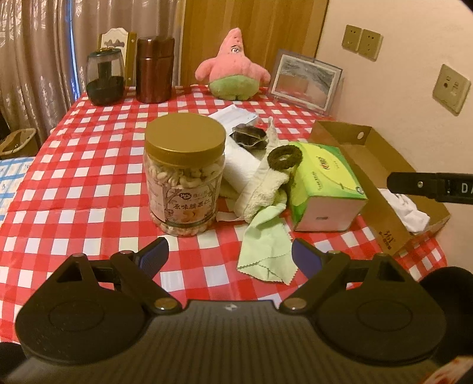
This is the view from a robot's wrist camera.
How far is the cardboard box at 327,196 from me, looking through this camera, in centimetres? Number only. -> 26.3
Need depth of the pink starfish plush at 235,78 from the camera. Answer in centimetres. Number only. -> 57.9
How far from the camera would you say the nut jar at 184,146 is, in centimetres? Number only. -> 21.8
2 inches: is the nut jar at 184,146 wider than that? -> yes
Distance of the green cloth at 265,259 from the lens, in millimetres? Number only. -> 269
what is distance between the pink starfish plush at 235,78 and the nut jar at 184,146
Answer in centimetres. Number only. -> 45.5
